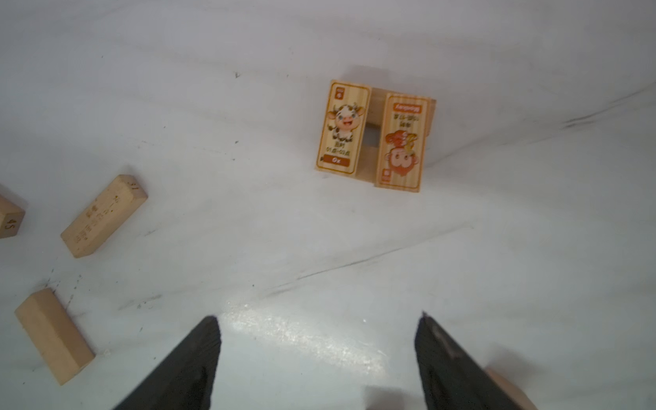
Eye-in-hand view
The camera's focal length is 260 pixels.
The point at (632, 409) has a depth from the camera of 204 millimeters.
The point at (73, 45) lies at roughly 222 millimeters from the camera.
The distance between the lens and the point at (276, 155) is 213 millimeters.
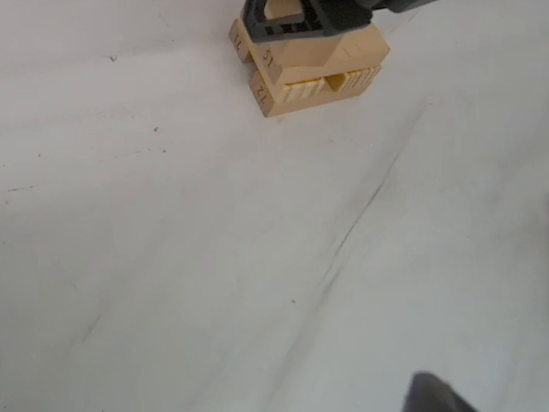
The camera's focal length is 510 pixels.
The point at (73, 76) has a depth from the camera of 279 millimeters.
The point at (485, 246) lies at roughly 343 millimeters from the camera.
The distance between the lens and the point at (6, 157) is 246 millimeters.
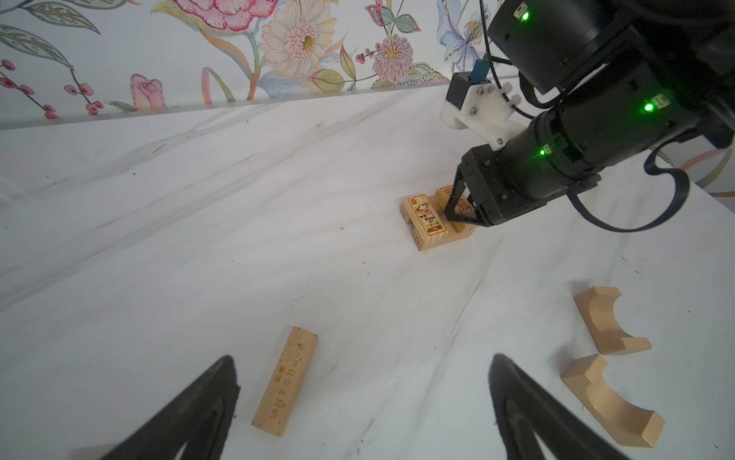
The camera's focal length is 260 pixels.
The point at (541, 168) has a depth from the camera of 200 millimeters.
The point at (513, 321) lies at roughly 283 millimeters from the camera.
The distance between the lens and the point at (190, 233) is 306 millimeters.
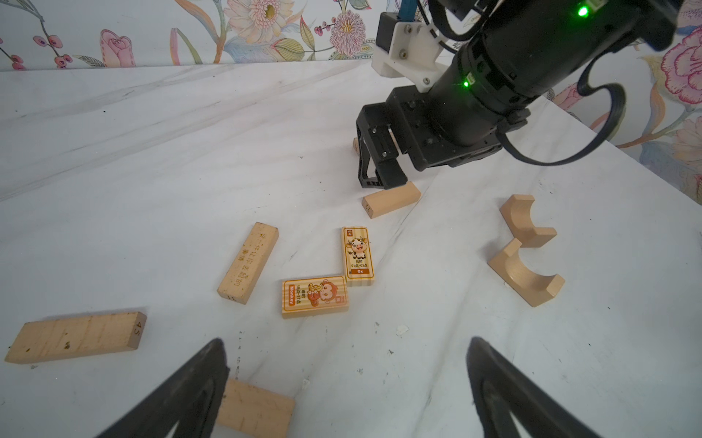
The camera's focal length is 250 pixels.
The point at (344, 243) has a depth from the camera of 265 millimeters.
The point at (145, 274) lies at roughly 231 millimeters from the camera.
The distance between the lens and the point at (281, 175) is 328 millimeters.
